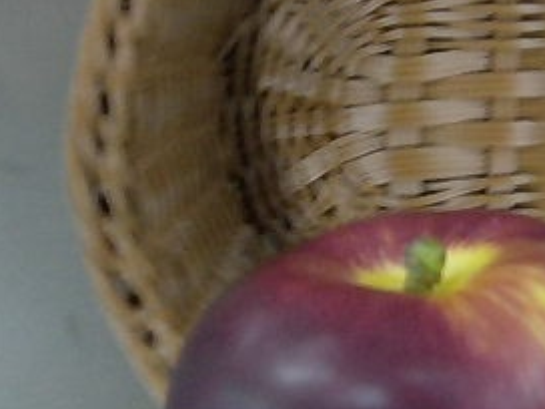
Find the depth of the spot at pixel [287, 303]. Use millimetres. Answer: 134 mm
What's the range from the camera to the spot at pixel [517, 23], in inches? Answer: 11.8 in
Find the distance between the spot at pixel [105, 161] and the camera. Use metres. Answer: 0.245 m
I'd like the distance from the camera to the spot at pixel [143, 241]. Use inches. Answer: 9.9 in
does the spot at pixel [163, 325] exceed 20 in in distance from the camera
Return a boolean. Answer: false
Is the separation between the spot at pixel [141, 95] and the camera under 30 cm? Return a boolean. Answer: true
